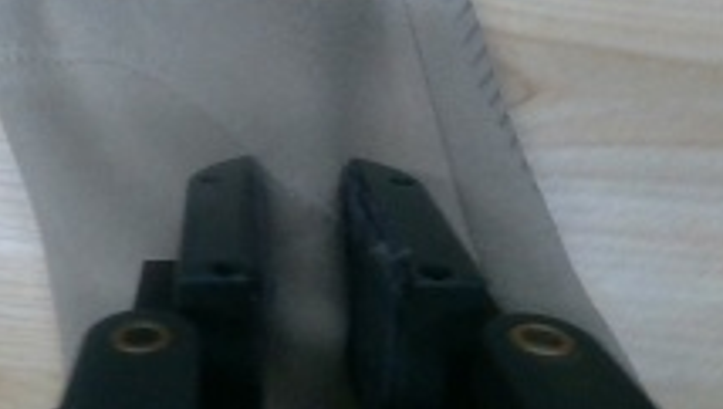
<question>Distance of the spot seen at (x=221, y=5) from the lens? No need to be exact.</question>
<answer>Roughly 115 millimeters</answer>
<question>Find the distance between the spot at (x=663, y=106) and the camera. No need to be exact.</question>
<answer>Roughly 134 millimeters</answer>
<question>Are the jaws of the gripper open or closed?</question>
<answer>Open, with a gap between them</answer>
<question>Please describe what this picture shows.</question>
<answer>The picture shows the two dark fingers of a gripper positioned over a greyish piece of fabric with a stitched edge, which lies on a light wood-grain surface.</answer>
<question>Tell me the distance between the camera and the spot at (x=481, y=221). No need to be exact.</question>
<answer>Roughly 103 millimeters</answer>
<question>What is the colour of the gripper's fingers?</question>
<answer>The gripper's fingers are black.</answer>
